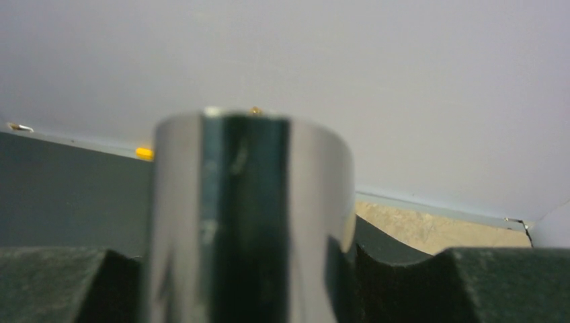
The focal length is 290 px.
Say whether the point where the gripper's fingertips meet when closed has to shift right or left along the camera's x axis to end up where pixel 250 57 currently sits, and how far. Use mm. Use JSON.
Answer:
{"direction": "left", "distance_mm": 61}

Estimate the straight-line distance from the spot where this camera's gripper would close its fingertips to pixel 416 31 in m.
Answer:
0.352

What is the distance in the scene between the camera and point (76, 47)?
19.12 inches

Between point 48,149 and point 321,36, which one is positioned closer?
point 321,36

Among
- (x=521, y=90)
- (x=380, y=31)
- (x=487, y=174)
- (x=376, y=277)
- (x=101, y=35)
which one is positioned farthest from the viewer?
(x=487, y=174)

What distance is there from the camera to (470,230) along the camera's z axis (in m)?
0.584

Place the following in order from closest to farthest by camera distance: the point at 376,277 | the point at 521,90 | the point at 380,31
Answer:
the point at 376,277
the point at 380,31
the point at 521,90

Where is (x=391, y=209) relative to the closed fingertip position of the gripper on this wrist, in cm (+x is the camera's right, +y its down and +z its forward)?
(20.8, 7.3, 44.7)

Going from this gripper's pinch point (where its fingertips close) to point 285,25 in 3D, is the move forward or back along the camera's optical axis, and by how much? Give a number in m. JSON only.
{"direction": "forward", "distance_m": 0.258}

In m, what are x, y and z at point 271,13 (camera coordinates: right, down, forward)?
(-0.027, -0.210, 0.400)

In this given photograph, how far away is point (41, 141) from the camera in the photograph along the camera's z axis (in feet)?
1.856

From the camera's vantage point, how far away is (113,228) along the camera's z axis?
467 millimetres

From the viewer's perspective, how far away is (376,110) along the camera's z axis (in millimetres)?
486

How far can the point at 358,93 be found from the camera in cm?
46.9

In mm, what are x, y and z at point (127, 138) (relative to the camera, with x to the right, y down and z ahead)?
(-355, -61, 632)

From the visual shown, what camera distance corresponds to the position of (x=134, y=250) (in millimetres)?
448

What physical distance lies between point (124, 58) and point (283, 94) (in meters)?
0.275

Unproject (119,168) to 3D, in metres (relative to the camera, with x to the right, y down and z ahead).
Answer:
(-0.321, 0.004, 0.544)

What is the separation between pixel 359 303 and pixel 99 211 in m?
0.536

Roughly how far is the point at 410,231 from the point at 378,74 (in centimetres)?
31.2

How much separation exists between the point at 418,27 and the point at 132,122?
21.50 inches

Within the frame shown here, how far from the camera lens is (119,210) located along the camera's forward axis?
1.601 ft

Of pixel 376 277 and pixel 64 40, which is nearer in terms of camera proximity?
pixel 376 277

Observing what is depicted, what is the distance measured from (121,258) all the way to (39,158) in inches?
26.50

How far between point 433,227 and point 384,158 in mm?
173

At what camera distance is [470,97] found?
0.442m

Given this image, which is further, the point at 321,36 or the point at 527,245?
the point at 527,245
